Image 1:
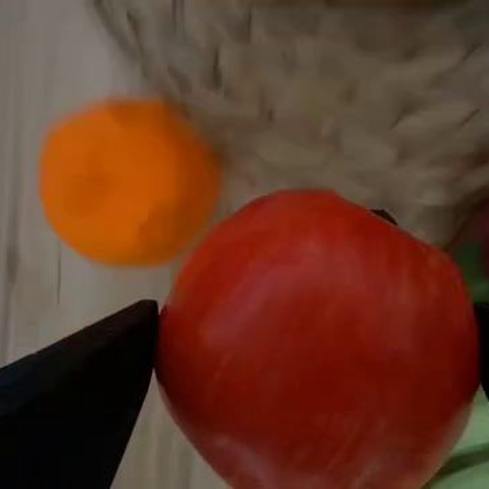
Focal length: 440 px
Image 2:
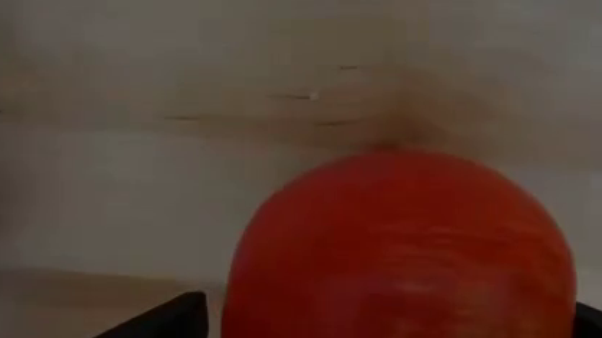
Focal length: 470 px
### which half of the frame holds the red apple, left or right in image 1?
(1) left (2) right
2

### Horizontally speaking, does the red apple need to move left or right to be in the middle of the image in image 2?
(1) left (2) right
1

